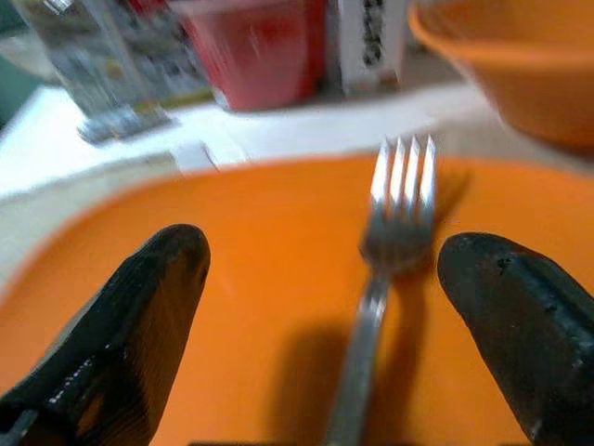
How far does the camera sit from the spot at pixel (368, 354)? Roughly is fine.

approximately 104 millimetres

How far does the camera sit from the spot at pixel (456, 137)? Roughly is fine.

approximately 217 millimetres

How far does the camera sit from the spot at pixel (162, 302)? Roughly is fine.

approximately 73 millimetres

How far does the camera sit from the spot at pixel (243, 49)? Roughly is fine.

approximately 278 millimetres

How far does the camera sit from the spot at pixel (153, 147)? Roughly is fine.

approximately 290 millimetres

How far does the camera sit from the spot at pixel (391, 312)? Roughly is fine.

approximately 119 millimetres

What's the distance to the spot at pixel (110, 50) from the camera position? Roughly is fine.

approximately 330 millimetres

How far do you reckon the spot at pixel (368, 354) is from the spot at pixel (162, 302)? Roughly is fine.

approximately 60 millimetres

